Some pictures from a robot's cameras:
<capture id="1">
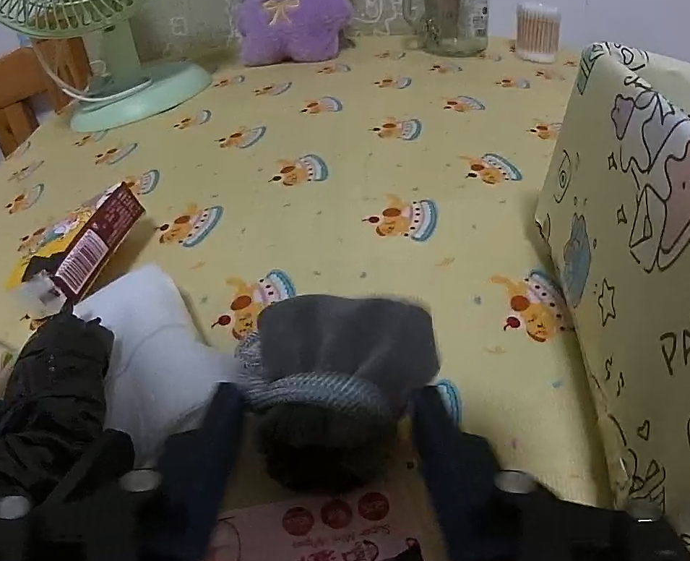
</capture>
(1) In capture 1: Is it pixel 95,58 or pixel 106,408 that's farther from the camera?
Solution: Pixel 95,58.
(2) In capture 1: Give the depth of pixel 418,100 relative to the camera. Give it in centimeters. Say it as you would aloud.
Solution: Thirty-five centimetres.
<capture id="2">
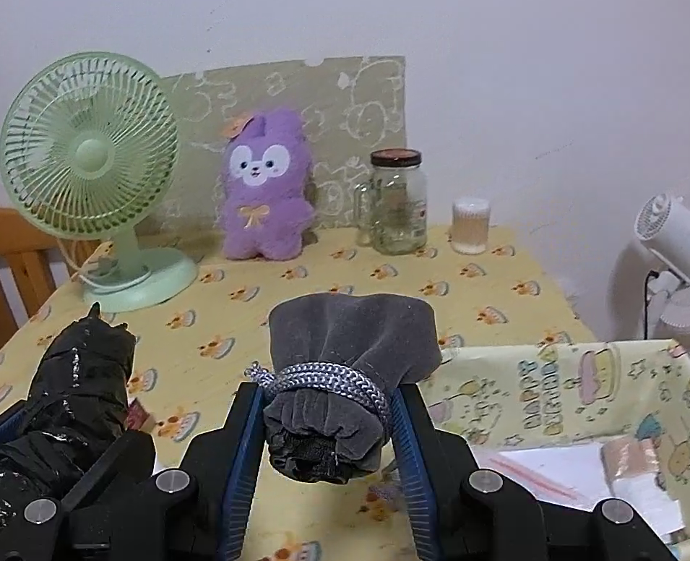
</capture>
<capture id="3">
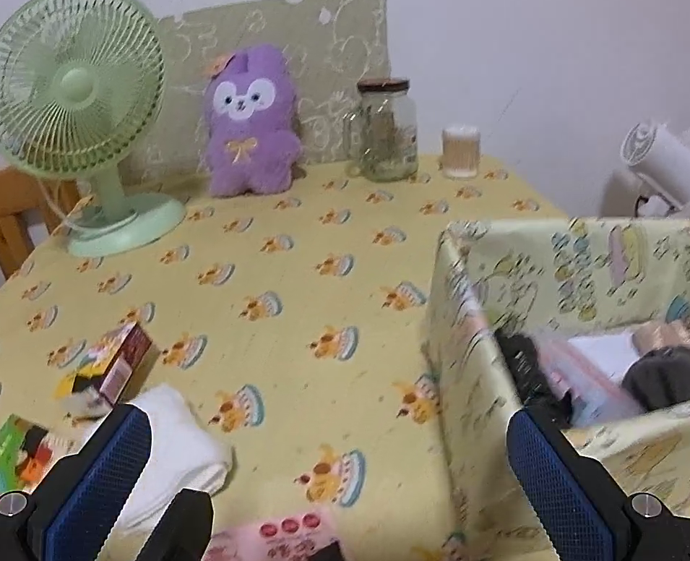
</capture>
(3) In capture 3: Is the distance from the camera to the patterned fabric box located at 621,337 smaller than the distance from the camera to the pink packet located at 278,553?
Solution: No.
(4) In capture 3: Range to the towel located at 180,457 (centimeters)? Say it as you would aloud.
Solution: Twenty-one centimetres.
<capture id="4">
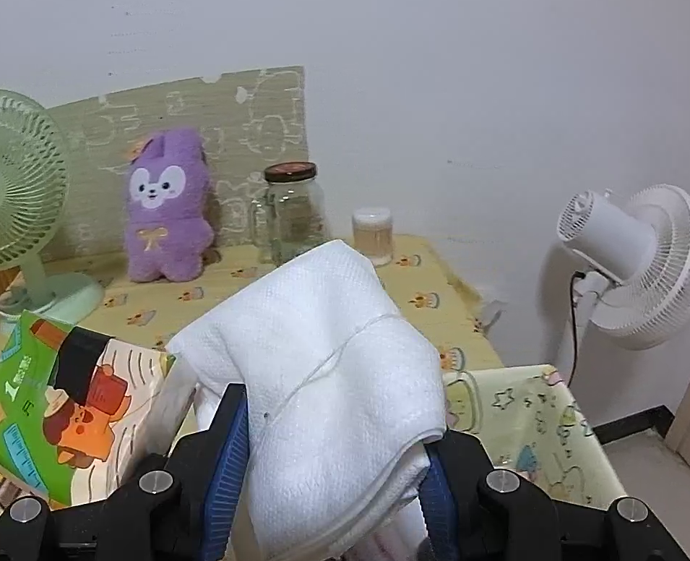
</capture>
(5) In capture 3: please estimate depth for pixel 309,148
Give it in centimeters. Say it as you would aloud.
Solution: Seventy centimetres.
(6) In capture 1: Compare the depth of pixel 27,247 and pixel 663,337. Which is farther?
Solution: Pixel 27,247.
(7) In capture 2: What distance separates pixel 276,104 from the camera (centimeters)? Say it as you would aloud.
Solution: Sixty-five centimetres.
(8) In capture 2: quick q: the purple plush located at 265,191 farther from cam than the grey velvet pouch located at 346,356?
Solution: Yes.
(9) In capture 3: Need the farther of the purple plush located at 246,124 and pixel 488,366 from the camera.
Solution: The purple plush located at 246,124.
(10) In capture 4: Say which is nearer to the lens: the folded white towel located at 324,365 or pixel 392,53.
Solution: The folded white towel located at 324,365.
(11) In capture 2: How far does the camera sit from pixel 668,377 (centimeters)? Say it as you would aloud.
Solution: Twenty-four centimetres.
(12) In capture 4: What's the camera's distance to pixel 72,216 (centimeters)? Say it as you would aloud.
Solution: Sixty-six centimetres.
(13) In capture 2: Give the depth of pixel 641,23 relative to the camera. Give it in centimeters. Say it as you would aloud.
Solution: Fifty-seven centimetres.
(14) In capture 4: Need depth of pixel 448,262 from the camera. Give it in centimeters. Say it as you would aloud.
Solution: Seventy-eight centimetres.
